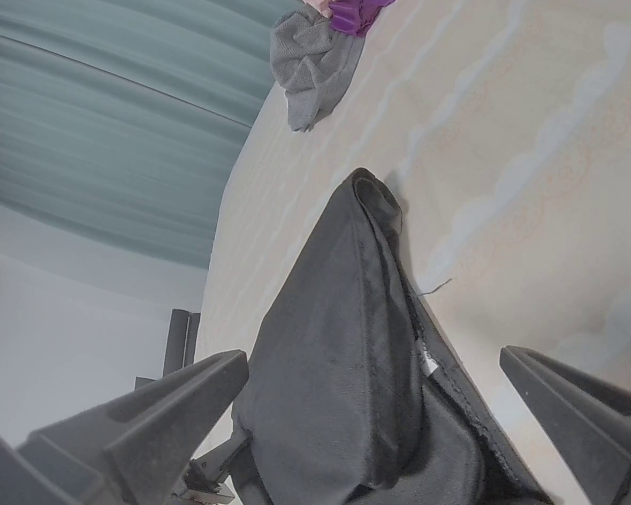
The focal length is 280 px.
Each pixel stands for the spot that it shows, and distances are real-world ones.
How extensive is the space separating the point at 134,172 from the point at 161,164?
25.3 centimetres

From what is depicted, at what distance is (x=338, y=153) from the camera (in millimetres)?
276

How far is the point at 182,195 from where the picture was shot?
201.6cm

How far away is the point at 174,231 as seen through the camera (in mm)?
2327

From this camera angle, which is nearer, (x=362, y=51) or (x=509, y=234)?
(x=509, y=234)

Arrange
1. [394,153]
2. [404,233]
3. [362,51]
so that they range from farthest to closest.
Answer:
[362,51]
[394,153]
[404,233]

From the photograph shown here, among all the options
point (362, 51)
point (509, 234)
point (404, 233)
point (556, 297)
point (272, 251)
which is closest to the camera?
point (556, 297)

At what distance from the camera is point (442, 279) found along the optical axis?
0.13 m

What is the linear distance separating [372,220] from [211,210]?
2.21 m

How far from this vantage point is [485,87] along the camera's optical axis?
4.72 inches

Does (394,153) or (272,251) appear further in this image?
(272,251)

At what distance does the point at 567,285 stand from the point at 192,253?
2802mm

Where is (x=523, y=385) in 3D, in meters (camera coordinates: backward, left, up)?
(-0.068, -0.062, -0.044)

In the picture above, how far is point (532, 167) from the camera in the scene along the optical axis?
9.3cm

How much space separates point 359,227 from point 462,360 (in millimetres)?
94

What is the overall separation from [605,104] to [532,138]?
0.117 ft

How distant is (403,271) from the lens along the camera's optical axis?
15.6 cm

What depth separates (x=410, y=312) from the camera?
0.14 meters

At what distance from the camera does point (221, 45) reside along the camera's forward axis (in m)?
1.21

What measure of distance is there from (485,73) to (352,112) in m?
0.17

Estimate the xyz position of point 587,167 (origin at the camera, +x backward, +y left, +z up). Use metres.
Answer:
(-0.071, -0.102, 0.030)

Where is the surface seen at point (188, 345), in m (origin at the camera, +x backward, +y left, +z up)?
(-2.379, 1.136, -0.828)

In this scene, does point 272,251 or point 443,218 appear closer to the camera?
point 443,218
